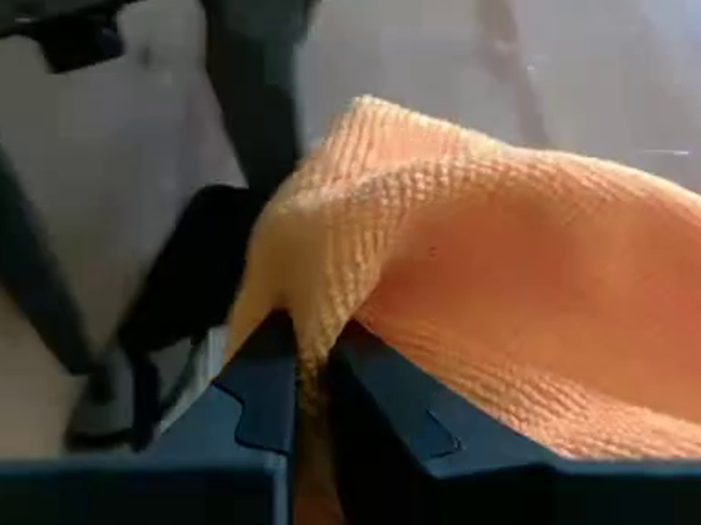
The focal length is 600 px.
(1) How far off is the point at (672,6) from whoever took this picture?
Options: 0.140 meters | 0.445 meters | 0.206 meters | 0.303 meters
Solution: 0.206 meters
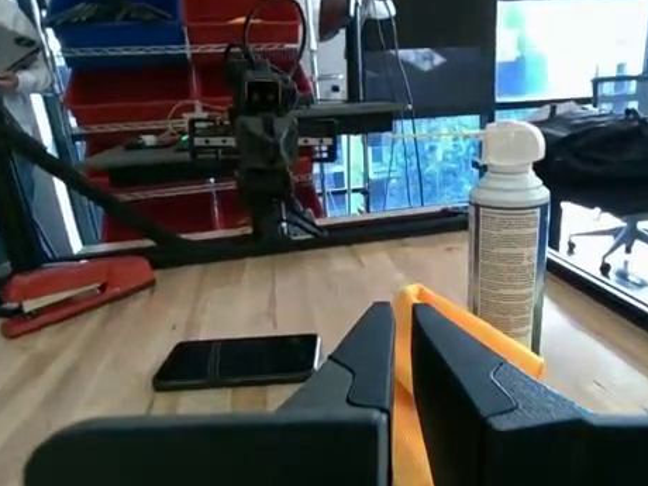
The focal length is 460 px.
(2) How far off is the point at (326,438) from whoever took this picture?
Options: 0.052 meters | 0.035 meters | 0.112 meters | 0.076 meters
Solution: 0.035 meters
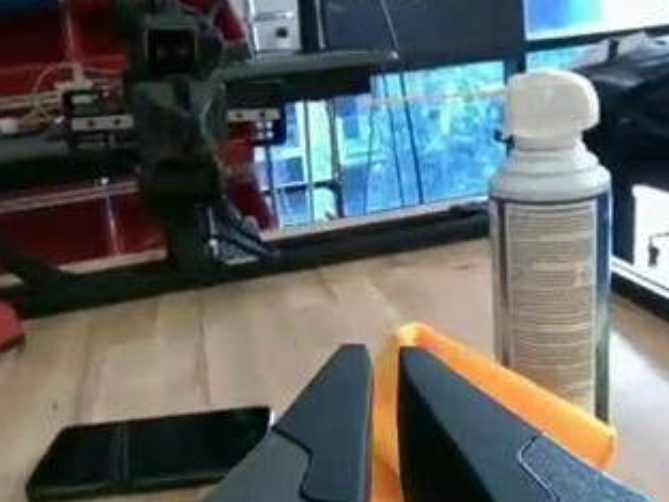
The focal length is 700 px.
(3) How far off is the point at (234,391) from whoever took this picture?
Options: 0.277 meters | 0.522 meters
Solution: 0.522 meters
